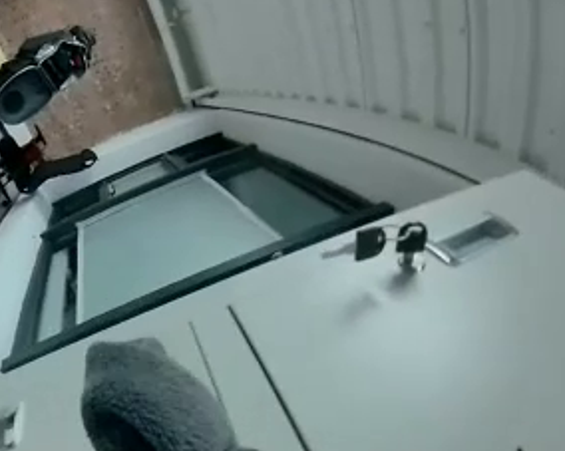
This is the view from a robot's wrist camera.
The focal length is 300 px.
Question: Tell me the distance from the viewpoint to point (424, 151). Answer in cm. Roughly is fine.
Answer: 160

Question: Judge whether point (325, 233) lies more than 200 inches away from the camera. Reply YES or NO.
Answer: NO

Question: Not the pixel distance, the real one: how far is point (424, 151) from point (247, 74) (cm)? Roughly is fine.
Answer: 247

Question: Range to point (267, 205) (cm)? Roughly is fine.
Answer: 234

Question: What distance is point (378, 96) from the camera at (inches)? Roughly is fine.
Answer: 80

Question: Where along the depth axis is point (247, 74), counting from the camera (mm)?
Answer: 3438

